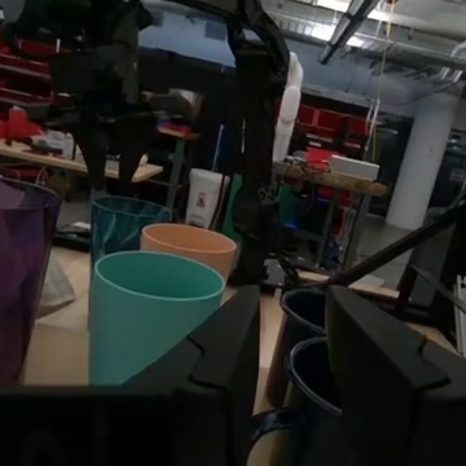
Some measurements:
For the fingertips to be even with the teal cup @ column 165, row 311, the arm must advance 9.7 centimeters.
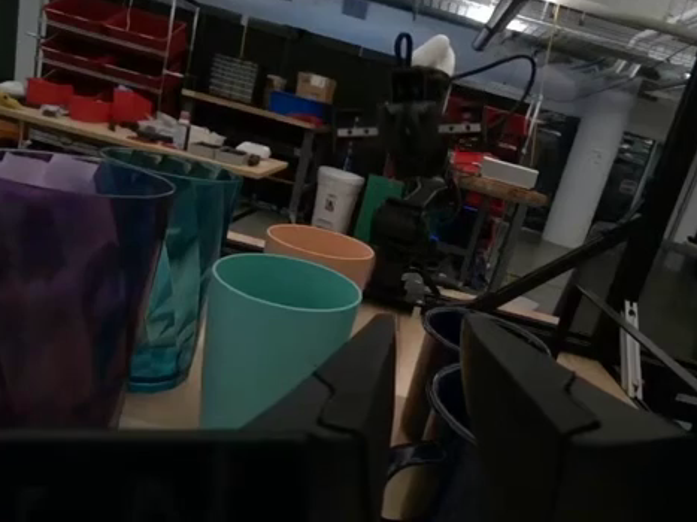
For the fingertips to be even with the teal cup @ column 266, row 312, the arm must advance 10.0 centimeters.
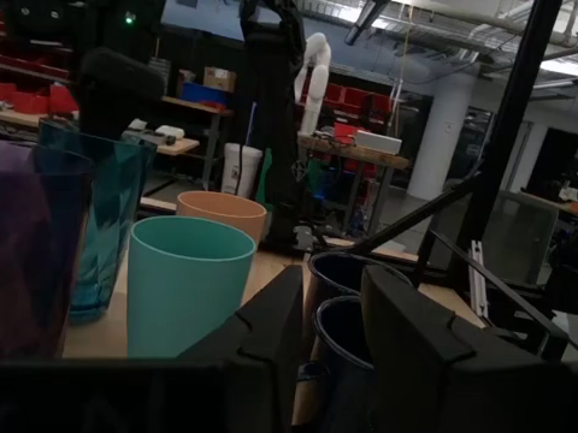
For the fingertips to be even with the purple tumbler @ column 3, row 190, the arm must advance 9.6 centimeters.
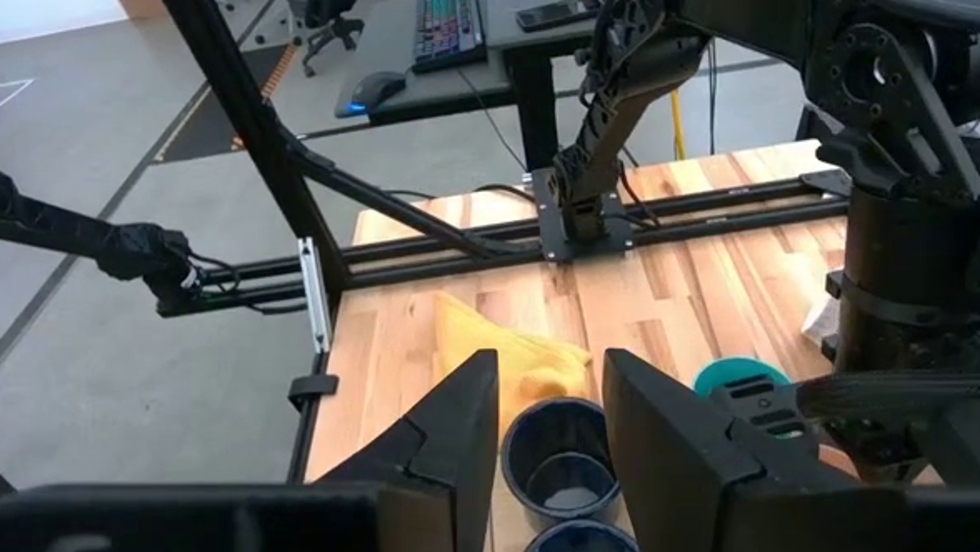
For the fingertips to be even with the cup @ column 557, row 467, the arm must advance 31.9 centimeters.
